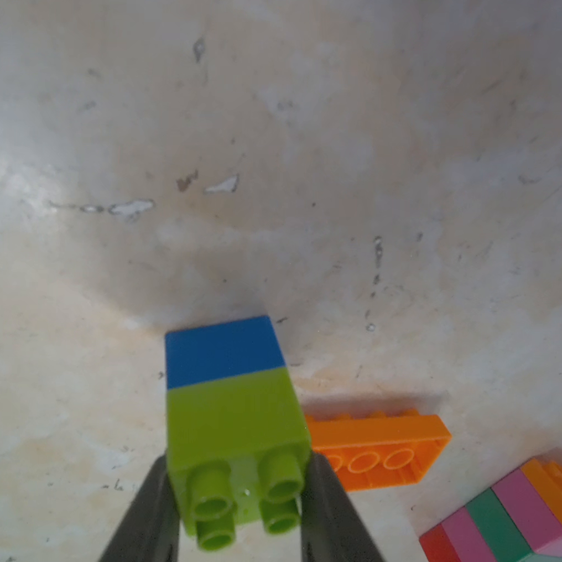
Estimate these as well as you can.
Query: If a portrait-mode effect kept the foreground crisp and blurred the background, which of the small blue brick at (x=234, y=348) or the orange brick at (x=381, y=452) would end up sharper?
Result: the small blue brick
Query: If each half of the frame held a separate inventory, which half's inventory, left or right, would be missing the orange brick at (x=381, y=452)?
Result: left
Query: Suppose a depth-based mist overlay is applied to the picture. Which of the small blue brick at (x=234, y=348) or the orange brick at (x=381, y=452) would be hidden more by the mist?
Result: the orange brick
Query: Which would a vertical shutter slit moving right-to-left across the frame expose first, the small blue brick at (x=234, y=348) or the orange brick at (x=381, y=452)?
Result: the orange brick
